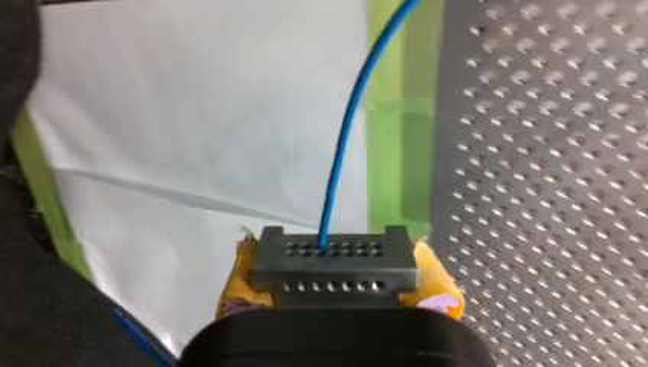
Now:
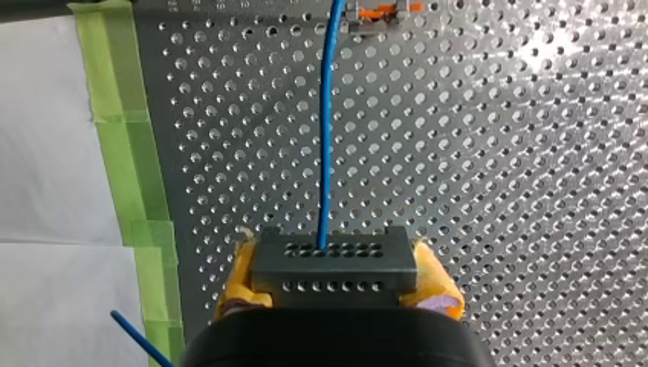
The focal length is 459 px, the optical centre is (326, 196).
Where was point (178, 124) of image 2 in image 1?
[467, 120]
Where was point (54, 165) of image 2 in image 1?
[311, 147]
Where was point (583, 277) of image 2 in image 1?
out of view
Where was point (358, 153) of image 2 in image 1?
out of view
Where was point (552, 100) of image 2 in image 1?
out of view
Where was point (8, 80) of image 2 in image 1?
[276, 49]
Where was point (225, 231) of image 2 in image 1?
[491, 245]
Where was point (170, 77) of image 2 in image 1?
[473, 63]
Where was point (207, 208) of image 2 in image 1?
[473, 218]
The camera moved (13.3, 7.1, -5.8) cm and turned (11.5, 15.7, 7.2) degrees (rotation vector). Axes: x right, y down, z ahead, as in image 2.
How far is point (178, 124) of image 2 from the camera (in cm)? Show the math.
In image 1: (467, 120)
Lens distortion: small
With the camera's turn undone = (467, 120) rotated by (-11.5, -15.7, -7.2) degrees = (332, 206)
Disparity in x = 332 − 178 = 154 px
Pixels from centre = 332 − 326 = 6 px
Depth = (focal length × move right − pixels from centre × move ahead) ÷ disparity = (459 × 13.3 − 6 × (-5.8)) ÷ 154 = (6104.7 − (-34.8)) ÷ 154 = 6139.5 ÷ 154 = 39.9 cm
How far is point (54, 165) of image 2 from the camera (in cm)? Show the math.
In image 1: (311, 147)
Lens distortion: small
With the camera's turn undone = (311, 147) rotated by (-11.5, -15.7, -7.2) degrees = (180, 250)
Disparity in x = 180 − 54 = 126 px
Pixels from centre = 180 − 326 = -146 px
Depth = (focal length × move right − pixels from centre × move ahead) ÷ disparity = (459 × 13.3 − (-146) × (-5.8)) ÷ 126 = (6104.7 − 846.8) ÷ 126 = 5257.9 ÷ 126 = 41.7 cm
